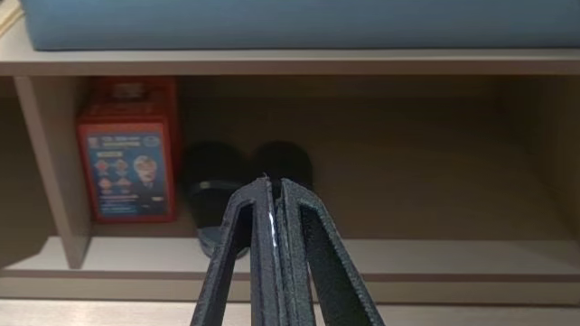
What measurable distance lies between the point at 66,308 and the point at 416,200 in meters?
0.614

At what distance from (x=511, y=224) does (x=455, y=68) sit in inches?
16.01

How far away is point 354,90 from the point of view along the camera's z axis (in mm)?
1267

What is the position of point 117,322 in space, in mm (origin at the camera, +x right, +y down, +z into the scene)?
(-270, 250, 878)

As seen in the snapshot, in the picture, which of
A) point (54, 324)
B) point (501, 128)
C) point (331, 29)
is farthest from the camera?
point (501, 128)

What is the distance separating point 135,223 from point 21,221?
7.76 inches

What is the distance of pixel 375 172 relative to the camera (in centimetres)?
108.9

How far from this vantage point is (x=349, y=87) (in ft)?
4.091

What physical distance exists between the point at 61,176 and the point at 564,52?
2.090 ft

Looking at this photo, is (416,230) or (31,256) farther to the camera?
(416,230)

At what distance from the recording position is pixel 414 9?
683 mm

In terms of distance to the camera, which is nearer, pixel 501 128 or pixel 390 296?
pixel 390 296

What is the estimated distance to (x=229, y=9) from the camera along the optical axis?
66.6cm

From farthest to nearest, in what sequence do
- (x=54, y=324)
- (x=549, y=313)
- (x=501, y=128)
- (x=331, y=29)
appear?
(x=501, y=128) > (x=549, y=313) > (x=54, y=324) > (x=331, y=29)

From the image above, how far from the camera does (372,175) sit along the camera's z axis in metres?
1.084

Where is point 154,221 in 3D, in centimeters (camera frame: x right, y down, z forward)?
(-22.4, 9.7, 95.1)

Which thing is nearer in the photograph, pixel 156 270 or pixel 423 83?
pixel 156 270

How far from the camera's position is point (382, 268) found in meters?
0.909

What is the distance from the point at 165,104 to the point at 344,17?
0.340 m

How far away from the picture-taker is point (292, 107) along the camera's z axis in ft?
4.061

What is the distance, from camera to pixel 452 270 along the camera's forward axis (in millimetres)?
913

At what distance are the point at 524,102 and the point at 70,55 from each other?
853 mm

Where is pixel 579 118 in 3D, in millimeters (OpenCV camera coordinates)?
(452, -66, 994)
